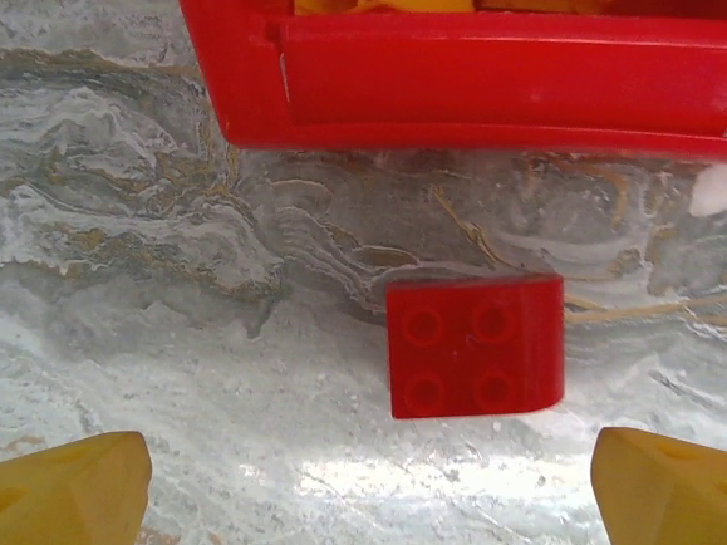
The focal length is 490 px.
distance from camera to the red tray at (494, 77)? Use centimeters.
9.0 centimeters
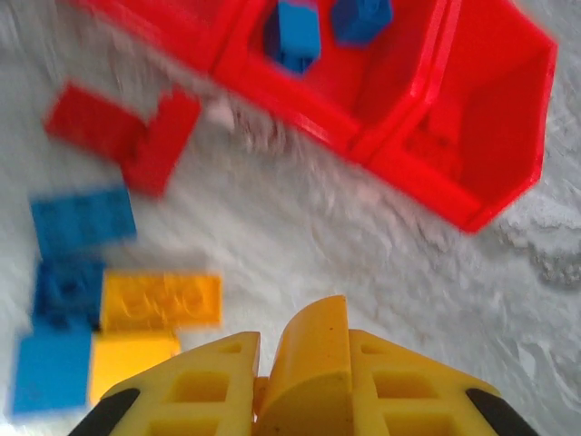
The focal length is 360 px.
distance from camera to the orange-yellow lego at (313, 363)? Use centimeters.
6.3 centimeters
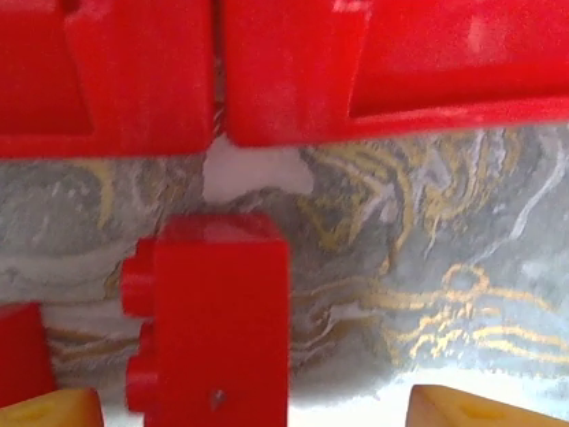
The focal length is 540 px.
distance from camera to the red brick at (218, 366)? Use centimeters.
7.8 centimeters
